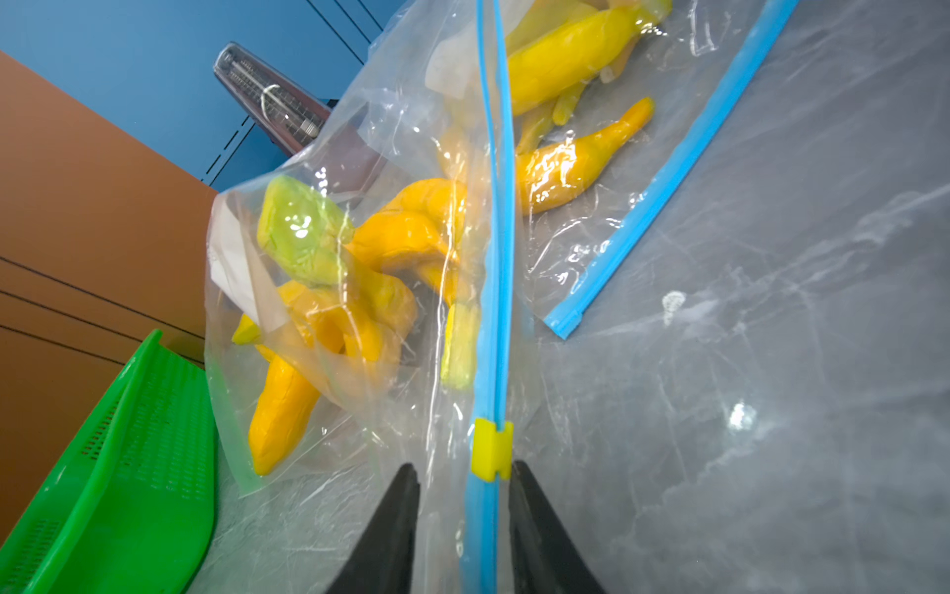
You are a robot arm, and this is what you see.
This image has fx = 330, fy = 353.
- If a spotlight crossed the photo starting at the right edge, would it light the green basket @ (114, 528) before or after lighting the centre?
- after
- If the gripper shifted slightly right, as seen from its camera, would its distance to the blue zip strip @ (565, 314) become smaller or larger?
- smaller
